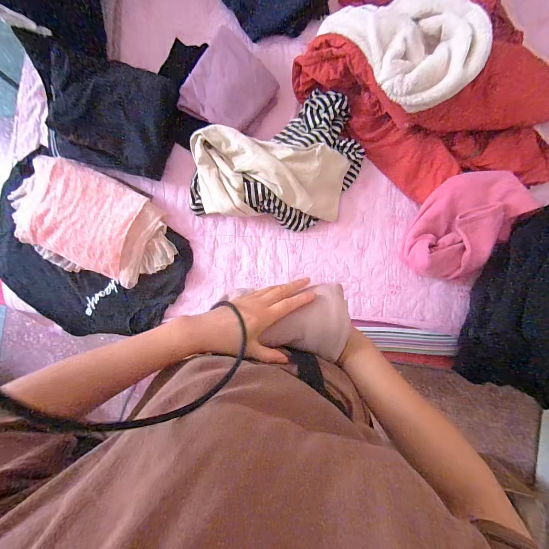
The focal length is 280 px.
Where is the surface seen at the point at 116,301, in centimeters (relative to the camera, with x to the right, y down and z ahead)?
(-44.3, 7.5, 78.5)

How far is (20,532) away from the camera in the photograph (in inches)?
5.93

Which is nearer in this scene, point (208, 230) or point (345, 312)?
point (345, 312)

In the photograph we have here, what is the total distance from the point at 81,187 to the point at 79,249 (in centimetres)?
16.7

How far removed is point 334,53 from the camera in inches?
25.73

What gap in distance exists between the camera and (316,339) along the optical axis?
1.201 ft

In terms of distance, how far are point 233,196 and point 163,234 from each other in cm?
22.4

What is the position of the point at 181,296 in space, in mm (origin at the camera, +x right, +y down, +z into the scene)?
(-263, 62, 789)

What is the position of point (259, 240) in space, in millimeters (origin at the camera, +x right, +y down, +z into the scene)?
(-42, -96, 800)

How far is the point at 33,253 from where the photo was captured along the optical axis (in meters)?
0.79

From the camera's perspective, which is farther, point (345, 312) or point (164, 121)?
point (164, 121)

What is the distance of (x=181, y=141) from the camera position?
81.2 centimetres

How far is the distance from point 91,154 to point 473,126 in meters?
1.03

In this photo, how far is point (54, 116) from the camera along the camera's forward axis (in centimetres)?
72.8

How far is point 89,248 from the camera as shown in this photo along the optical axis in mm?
750

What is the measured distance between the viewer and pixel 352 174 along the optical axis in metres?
0.79

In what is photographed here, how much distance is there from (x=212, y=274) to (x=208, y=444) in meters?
0.64

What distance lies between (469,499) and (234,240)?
0.68m

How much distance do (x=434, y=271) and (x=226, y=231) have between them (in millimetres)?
573

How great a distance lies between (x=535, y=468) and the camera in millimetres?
1210
